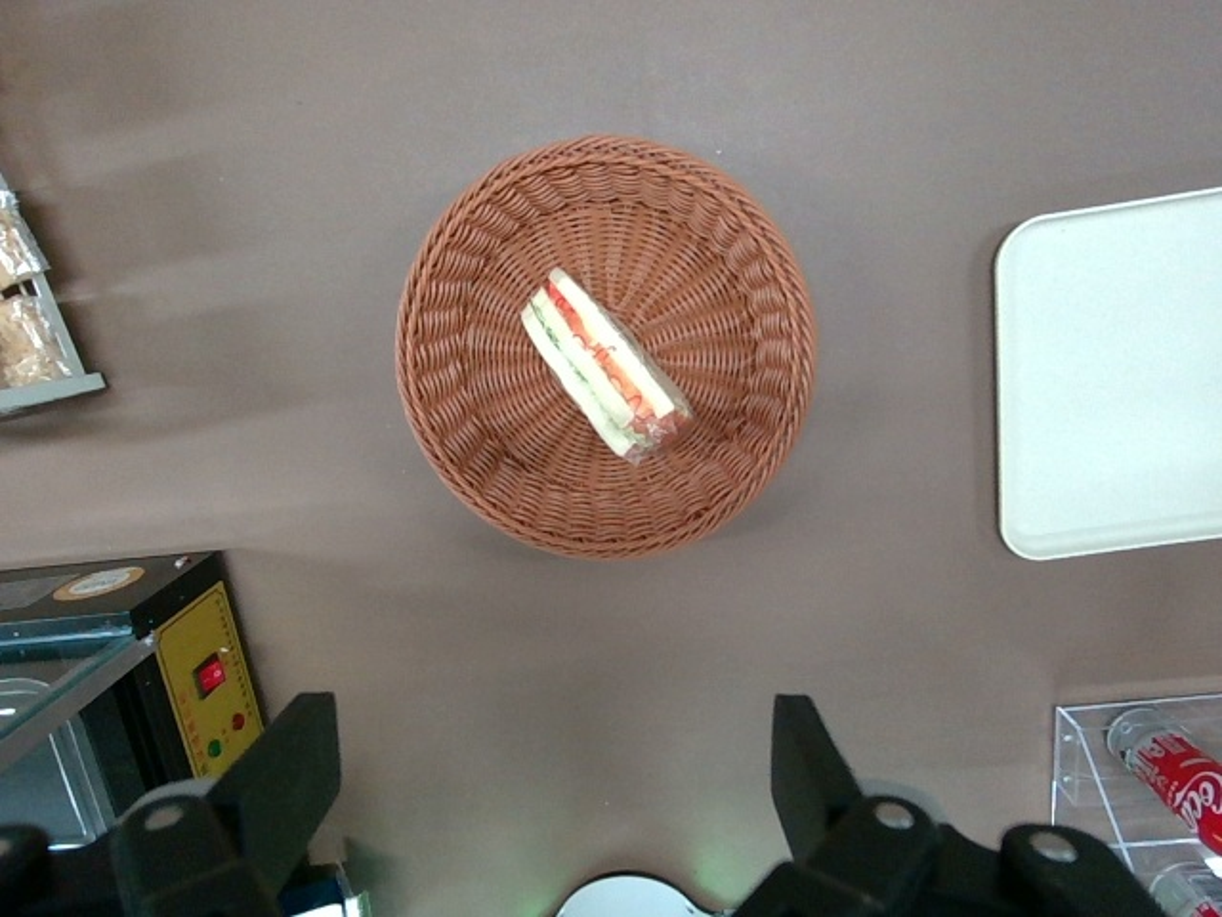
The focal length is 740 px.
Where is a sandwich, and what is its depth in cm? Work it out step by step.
Position in the image: (602, 369)
Edges: (566, 393), (629, 337)
Size in the image = √((629 − 566)² + (393 − 337)²) = 84 px
Real size ≈ 5.4 cm
Depth = focal length × real size ÷ size in the image = 740 × 5.4 ÷ 84 = 47.6 cm
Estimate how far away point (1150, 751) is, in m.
0.592
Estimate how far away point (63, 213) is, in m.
0.557
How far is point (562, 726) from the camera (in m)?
0.662
